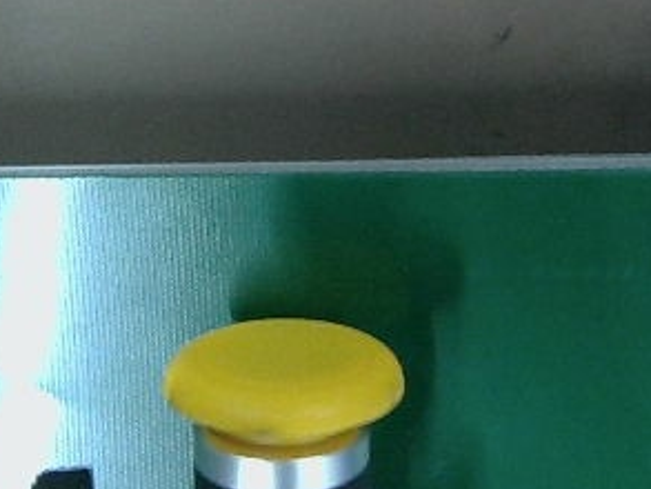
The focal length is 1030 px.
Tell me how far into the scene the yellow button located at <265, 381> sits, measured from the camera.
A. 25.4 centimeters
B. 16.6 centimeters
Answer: B. 16.6 centimeters
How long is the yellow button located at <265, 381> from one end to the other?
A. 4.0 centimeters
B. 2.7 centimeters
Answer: A. 4.0 centimeters
